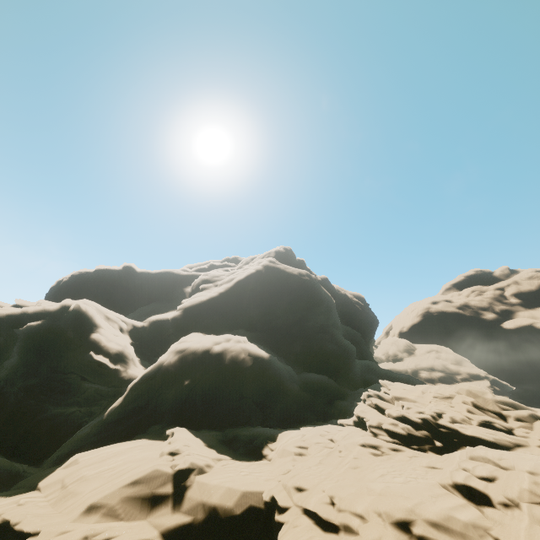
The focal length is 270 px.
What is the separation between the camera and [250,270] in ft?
133

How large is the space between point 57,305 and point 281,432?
69.3ft

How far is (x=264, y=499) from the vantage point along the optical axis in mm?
10375

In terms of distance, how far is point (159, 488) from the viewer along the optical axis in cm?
1118

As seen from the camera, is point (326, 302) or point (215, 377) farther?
point (326, 302)

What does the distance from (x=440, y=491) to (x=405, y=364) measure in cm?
7903

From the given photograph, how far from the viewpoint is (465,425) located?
1302cm

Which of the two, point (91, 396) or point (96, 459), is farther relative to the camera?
point (91, 396)

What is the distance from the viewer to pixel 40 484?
12234mm

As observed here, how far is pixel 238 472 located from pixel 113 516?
499 cm

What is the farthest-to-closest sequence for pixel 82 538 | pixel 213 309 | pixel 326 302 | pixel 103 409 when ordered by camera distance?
pixel 326 302
pixel 213 309
pixel 103 409
pixel 82 538

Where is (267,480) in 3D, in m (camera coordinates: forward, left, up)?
(11.75, 0.09, -9.16)

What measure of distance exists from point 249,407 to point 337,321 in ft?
90.7

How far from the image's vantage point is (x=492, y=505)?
820 cm

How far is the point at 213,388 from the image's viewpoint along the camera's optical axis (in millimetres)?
18844

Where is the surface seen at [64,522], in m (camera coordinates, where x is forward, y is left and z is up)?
(9.59, 7.29, -8.97)

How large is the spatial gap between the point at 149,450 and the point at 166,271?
3612 centimetres

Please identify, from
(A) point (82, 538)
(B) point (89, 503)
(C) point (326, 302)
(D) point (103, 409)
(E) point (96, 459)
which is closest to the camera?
(A) point (82, 538)

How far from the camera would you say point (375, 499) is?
827 centimetres

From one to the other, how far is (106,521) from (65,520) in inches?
58.3

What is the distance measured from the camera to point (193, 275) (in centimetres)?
4859

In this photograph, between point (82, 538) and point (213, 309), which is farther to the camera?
point (213, 309)

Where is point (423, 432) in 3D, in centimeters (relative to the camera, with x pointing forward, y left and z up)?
(1353, -772, -814)
